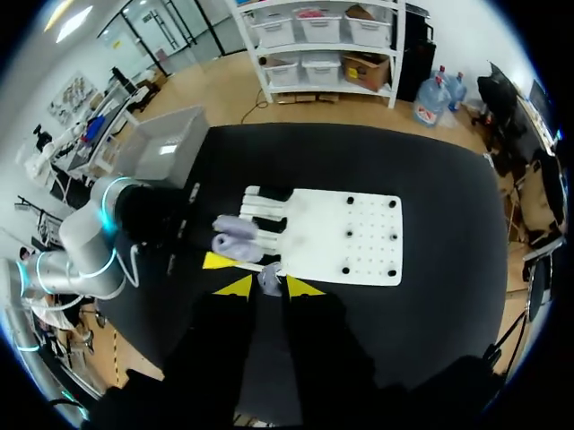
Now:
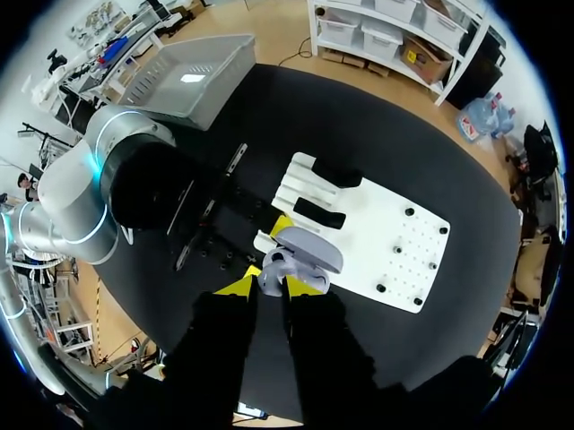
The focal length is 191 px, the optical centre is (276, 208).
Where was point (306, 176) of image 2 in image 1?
[258, 201]
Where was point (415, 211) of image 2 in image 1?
[355, 198]
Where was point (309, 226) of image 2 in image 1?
[268, 237]
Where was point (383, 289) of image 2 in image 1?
[348, 271]
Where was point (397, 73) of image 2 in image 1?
[347, 94]
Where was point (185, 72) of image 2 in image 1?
[158, 145]
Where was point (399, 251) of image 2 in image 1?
[352, 234]
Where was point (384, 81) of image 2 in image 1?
[336, 106]
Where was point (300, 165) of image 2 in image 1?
[250, 194]
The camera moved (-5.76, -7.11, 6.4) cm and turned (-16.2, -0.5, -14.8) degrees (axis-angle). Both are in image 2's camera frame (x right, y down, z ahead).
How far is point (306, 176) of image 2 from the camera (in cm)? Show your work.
Same point in image 1: (258, 201)
Lens distortion: small
Without the rotation = (258, 201) rotated by (16.2, 0.5, 14.8) degrees = (268, 141)
Shift in x = 268 - 306 = -38 px
Pixels from centre = 268 - 276 = -8 px
Depth = (focal length * move right - pixels from centre * move ahead) / shift = (191 * (-5.76) - (-8) * 6.4) / (-38) = (-1100.16 - (-51.2)) / (-38) = -1048.96 / (-38) = 27.6 cm
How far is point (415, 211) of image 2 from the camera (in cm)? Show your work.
Same point in image 1: (355, 198)
Lens distortion: too large to triangulate
Depth: about 23.5 cm
